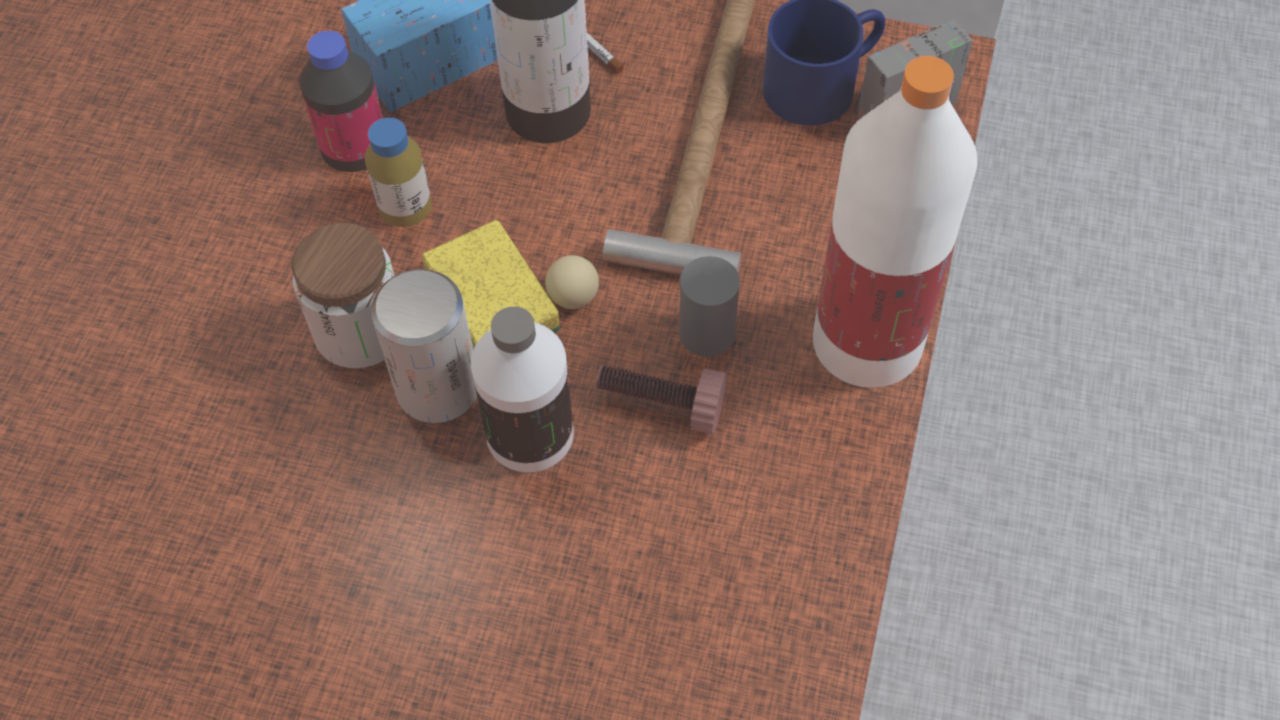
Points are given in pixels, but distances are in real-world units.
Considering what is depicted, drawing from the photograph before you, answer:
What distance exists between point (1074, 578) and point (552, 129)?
978 mm

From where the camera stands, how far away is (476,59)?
131.1cm

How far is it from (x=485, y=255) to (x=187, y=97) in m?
0.34

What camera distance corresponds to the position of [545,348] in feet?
3.35

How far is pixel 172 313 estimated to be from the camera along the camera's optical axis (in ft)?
3.91

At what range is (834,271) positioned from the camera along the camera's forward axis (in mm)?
1057

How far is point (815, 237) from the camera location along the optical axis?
48.14 inches

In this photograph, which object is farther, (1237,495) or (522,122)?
(1237,495)

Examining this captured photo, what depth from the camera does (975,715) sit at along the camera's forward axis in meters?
1.76

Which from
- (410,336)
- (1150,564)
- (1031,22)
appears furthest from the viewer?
(1031,22)

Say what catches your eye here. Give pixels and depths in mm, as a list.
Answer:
- bottle [523, 392]: 1017 mm
- can [426, 344]: 1034 mm

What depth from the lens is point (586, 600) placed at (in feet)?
3.47

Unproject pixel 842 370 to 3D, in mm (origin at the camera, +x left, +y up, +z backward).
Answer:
(-158, -8, -1140)

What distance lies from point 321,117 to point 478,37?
6.66 inches

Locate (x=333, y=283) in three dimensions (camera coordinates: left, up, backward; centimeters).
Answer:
(22.6, 5.6, -108.0)

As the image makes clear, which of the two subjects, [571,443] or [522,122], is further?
[522,122]

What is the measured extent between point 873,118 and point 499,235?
36.6 centimetres

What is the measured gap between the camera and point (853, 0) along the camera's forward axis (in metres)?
1.67
